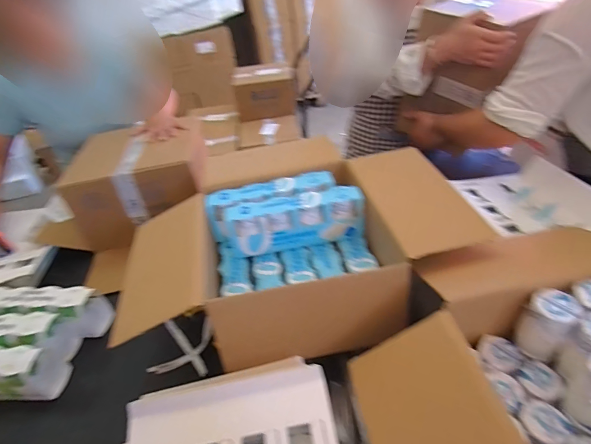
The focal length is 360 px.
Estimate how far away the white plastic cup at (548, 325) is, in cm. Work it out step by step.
Edges: (564, 292), (527, 356)
Physical size ≈ 10.5 cm
Size in pixels = √((564 - 527)² + (356 - 292)²) = 74 px
Depth = focal length × physical size / size in pixels = 360 × 10.5 / 74 = 51.1 cm
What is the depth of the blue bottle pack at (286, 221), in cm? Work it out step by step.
Edges: (228, 234), (364, 207)
Physical size ≈ 29.0 cm
Size in pixels = √((364 - 228)² + (234 - 207)²) = 139 px
Depth = focal length × physical size / size in pixels = 360 × 29.0 / 139 = 75.1 cm
